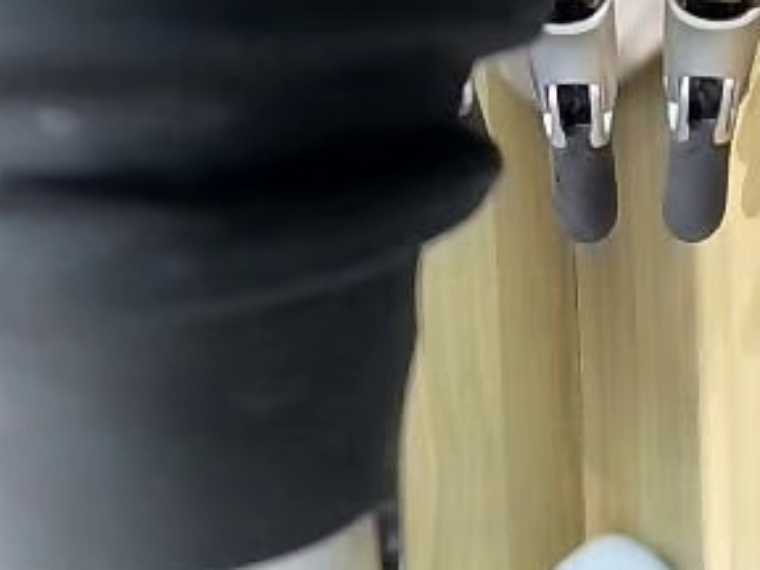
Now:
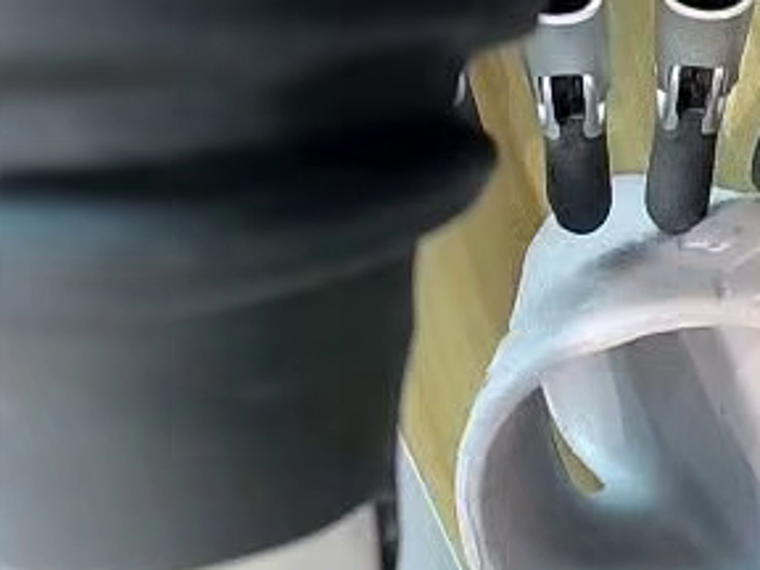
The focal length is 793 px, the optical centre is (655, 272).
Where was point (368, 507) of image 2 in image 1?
on the gripper
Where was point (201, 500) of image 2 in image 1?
on the gripper
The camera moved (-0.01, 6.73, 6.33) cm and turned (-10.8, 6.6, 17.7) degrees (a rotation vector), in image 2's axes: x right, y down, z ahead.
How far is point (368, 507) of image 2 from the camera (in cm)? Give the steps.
In image 1: it moves with the camera, so can't triangulate
Depth by eye ≈ 6.0 cm
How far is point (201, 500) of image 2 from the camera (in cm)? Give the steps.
In image 1: it moves with the camera, so can't triangulate
Depth by eye ≈ 5.0 cm
